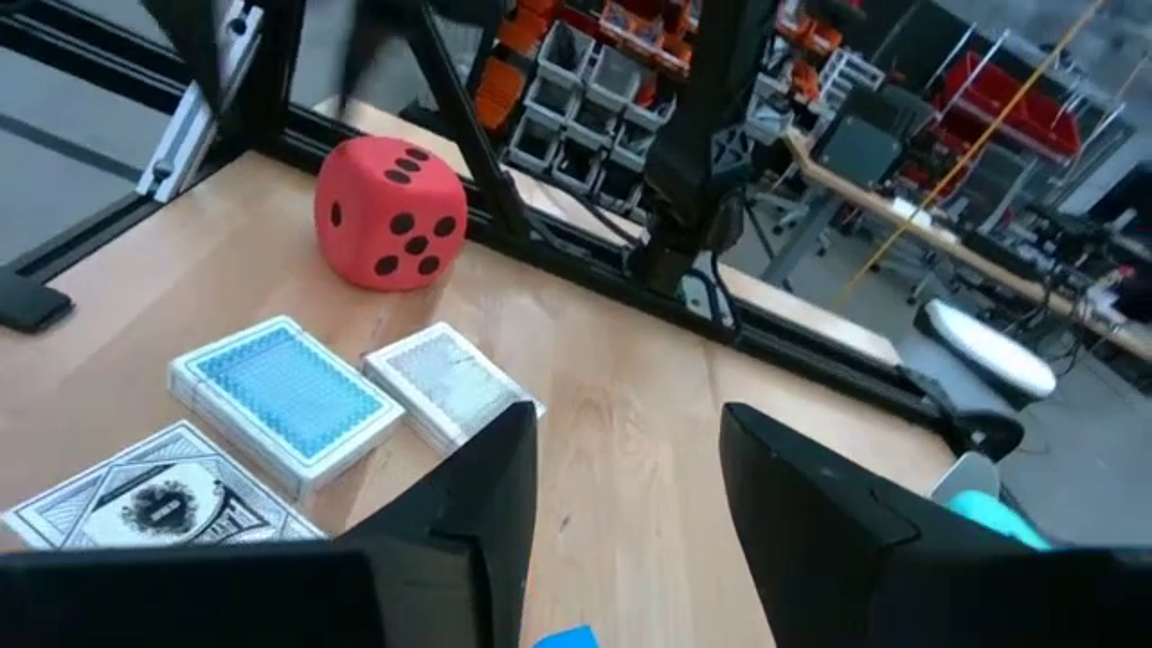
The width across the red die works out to 10 centimeters.
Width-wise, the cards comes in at 9 centimeters.
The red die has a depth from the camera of 36 centimeters.
